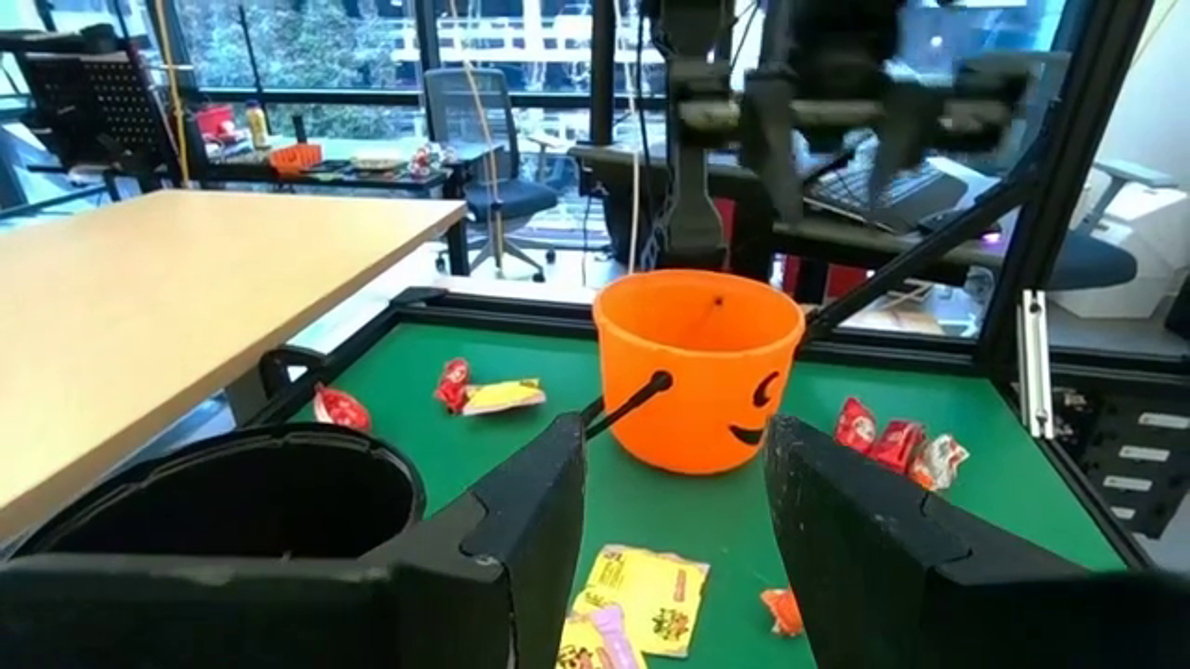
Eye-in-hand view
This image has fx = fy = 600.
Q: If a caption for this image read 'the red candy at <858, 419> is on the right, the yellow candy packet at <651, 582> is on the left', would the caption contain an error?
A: No
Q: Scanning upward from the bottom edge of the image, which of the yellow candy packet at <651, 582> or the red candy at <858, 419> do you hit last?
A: The red candy
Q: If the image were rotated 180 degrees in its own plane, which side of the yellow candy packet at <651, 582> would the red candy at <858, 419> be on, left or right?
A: Left
